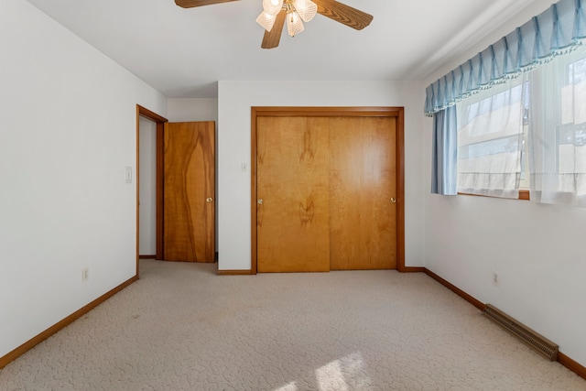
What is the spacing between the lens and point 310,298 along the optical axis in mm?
2799

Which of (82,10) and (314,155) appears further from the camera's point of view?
(314,155)

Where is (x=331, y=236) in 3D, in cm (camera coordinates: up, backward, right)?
(-55, -367, 52)

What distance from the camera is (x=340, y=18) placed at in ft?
5.41

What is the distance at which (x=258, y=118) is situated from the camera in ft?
11.7

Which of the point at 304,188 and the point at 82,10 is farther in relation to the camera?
the point at 304,188

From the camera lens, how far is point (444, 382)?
1.62 metres

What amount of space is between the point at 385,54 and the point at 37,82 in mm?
2934

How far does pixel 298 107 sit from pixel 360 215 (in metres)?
1.61

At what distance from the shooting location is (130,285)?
3.16 metres

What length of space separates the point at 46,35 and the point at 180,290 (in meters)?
2.50

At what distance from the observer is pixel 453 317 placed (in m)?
2.38

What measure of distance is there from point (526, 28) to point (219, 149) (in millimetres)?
3028

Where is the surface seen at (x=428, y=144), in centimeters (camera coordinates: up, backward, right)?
(64, -345, 169)

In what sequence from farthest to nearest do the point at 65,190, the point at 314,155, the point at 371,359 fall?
the point at 314,155, the point at 65,190, the point at 371,359

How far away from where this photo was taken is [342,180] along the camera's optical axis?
3650 mm

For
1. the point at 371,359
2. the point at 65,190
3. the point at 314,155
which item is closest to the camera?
the point at 371,359

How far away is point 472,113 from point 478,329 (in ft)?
6.17

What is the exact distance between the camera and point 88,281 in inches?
99.5

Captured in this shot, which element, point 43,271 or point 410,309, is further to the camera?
point 410,309

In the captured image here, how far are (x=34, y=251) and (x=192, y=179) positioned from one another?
2.17 metres

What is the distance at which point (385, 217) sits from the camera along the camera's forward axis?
3.68 meters

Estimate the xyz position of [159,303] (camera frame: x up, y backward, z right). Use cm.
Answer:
(-105, -269, -129)
